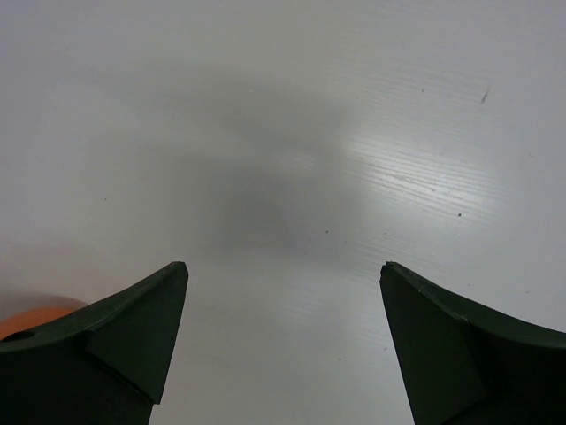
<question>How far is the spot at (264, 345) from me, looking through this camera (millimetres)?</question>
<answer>~317mm.</answer>
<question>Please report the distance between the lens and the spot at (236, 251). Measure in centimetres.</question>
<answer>~30.3cm.</answer>
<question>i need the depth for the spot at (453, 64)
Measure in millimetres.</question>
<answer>~256mm.</answer>
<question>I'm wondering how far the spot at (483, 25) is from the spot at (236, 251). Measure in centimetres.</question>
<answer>~25.7cm.</answer>
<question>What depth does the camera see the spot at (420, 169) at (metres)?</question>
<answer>~0.273m.</answer>
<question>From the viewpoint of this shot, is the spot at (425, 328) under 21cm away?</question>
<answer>Yes.</answer>
